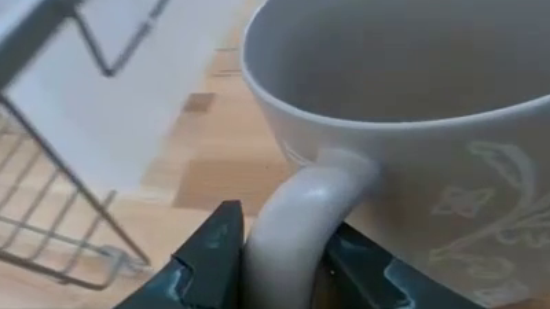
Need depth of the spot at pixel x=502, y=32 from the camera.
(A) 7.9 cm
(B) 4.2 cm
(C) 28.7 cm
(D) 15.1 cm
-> D
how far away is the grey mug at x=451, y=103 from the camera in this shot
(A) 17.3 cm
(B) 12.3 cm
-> A
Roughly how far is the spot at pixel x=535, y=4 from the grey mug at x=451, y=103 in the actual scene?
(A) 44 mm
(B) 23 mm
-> A
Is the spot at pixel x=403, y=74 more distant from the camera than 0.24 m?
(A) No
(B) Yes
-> A
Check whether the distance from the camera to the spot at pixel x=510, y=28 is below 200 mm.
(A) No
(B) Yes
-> B
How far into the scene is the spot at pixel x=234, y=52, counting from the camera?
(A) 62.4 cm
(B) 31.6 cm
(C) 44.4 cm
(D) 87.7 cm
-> B
